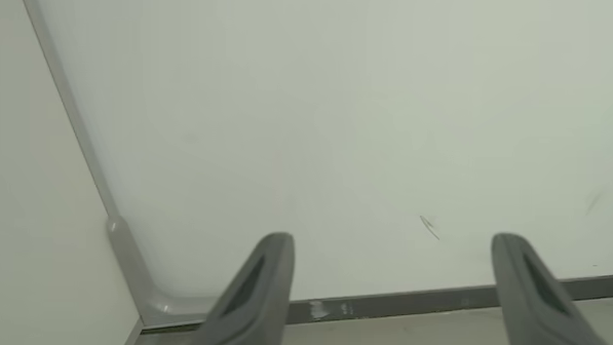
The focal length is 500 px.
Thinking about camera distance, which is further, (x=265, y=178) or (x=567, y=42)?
(x=265, y=178)

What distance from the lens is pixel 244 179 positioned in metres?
0.84

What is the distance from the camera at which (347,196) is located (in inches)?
32.49

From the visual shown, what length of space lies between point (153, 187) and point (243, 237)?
0.17 metres

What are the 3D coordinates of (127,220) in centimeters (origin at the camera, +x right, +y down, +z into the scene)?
(-29.9, 8.3, 90.7)

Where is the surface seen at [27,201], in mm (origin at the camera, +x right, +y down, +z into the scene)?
(-358, 40, 712)

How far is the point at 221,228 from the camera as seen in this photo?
887 mm

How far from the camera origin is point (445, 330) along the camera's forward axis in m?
0.83

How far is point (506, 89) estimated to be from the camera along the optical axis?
0.71m

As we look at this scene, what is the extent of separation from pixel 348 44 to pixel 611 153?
44.1 centimetres

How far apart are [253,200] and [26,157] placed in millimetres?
314

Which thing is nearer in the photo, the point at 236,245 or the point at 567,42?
the point at 567,42

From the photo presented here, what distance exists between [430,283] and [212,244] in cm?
39.3

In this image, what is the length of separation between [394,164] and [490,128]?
0.524 feet

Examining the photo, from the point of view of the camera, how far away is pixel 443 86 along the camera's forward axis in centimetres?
72.5

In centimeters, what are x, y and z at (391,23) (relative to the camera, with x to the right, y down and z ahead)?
(12.0, -21.0, 70.4)

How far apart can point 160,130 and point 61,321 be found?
30.9 cm

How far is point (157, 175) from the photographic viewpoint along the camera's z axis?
2.836 feet

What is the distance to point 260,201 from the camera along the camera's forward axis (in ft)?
2.80

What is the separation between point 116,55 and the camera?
0.80m

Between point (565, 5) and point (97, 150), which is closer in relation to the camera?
point (565, 5)
